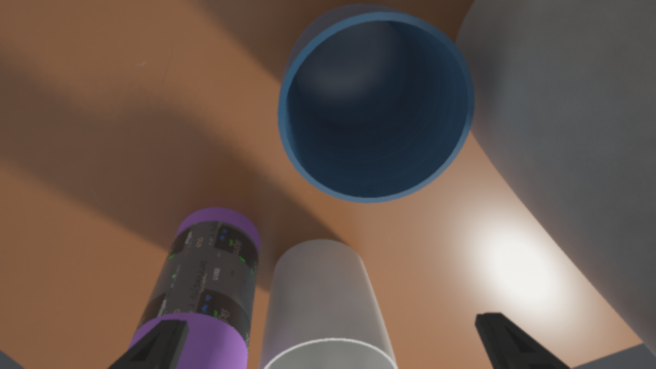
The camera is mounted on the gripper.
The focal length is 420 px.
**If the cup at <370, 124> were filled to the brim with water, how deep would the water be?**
74 millimeters.

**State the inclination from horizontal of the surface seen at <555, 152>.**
89 deg.

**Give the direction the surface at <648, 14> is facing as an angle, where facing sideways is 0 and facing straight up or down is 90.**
1 deg.

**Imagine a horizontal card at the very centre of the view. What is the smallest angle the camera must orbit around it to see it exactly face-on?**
29 deg.

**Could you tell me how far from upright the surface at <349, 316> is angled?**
2 deg.

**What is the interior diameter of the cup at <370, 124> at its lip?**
69 millimeters.

